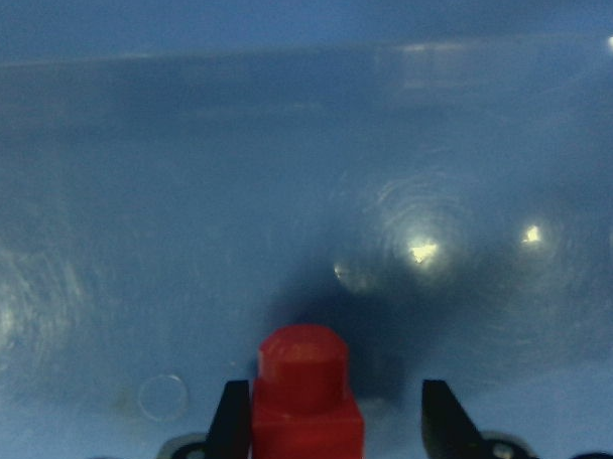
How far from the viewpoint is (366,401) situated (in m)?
0.16

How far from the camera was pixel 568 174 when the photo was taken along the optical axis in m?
0.16

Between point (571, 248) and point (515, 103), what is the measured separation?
55 millimetres

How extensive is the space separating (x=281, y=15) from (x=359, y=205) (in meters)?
0.06

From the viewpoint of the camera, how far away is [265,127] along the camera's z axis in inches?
5.84

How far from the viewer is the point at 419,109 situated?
15.2 centimetres

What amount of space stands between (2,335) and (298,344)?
0.10 m

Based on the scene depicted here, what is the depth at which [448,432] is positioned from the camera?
0.13 m

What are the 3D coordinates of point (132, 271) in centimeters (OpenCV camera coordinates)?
(-5.6, 1.3, 15.0)

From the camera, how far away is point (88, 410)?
0.504ft

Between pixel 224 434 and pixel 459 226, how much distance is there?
3.89 inches

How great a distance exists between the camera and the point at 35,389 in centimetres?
15.1

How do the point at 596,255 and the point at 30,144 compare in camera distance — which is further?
the point at 596,255

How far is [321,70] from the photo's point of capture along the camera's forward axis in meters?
0.15

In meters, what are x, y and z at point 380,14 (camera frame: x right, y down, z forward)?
(0.022, -0.065, 0.141)

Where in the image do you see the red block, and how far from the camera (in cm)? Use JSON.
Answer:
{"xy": [304, 407], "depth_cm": 13.2}
